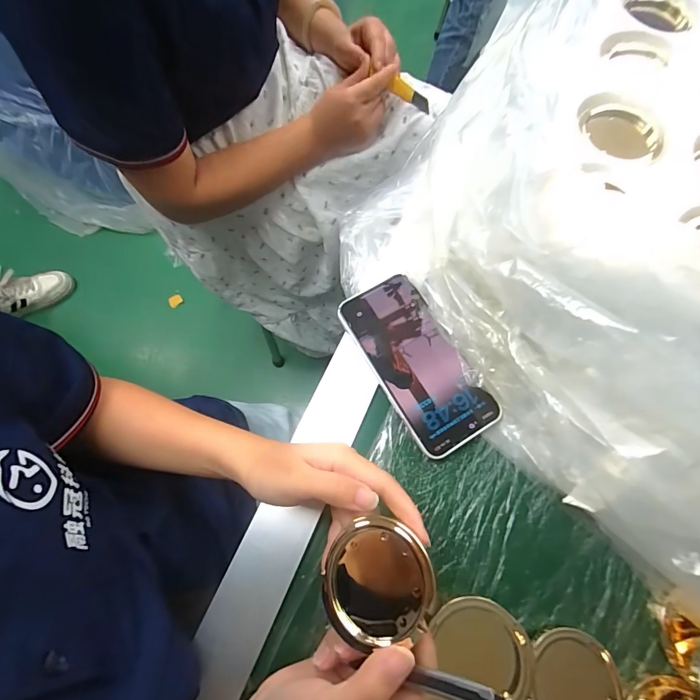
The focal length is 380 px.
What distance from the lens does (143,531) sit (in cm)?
31.5

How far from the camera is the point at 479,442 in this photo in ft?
1.065

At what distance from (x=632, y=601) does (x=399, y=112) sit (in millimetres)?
599

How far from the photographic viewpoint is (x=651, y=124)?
1.058 feet

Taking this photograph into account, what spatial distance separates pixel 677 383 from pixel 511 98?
249 millimetres

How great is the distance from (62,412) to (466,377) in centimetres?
32.3

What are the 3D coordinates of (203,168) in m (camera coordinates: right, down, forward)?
(-0.192, -0.238, 0.509)

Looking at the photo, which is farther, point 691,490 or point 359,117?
point 359,117

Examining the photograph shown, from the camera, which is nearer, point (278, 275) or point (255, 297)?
point (278, 275)

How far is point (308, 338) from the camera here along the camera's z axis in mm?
918

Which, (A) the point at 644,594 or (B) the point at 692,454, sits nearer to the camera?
(B) the point at 692,454

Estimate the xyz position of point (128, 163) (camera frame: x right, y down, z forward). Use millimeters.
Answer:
(-245, -207, 431)

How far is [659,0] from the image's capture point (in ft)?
1.241

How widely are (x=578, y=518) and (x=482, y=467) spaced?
0.278 ft

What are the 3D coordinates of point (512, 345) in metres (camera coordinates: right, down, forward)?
(0.119, -0.003, 0.275)

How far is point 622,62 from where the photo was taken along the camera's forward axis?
0.348 metres

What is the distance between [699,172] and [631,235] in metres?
0.121

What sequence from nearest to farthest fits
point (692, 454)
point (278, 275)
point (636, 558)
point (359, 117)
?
point (692, 454) < point (636, 558) < point (359, 117) < point (278, 275)

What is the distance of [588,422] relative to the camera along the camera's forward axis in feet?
0.790

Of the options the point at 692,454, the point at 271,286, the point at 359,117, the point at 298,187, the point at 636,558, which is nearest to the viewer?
the point at 692,454

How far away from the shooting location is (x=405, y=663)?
7.91 inches

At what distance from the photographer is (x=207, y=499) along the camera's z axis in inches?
14.60

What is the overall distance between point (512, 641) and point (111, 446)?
33.9cm
